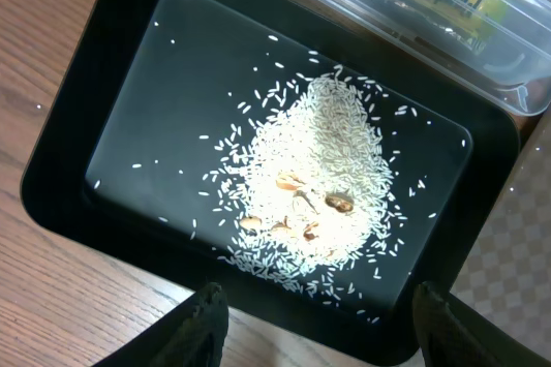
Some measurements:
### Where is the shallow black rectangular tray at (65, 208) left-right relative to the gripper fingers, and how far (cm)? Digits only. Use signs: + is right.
-16.7

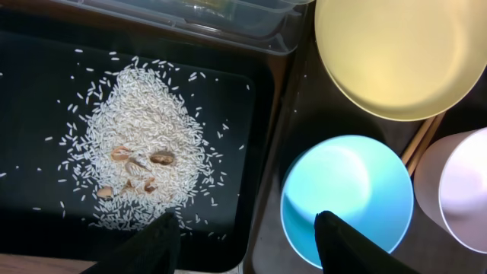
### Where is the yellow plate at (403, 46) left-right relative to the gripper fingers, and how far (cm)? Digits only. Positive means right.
+16.5

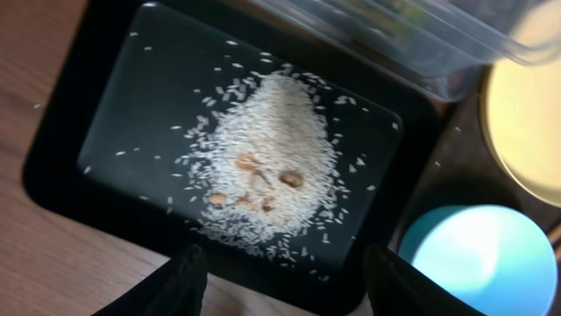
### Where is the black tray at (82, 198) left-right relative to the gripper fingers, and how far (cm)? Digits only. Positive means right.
-16.5

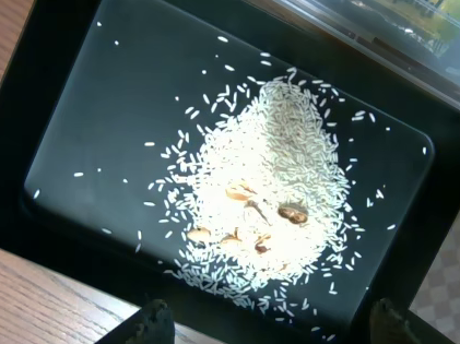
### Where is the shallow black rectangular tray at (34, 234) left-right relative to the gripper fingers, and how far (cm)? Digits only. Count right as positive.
-15.1

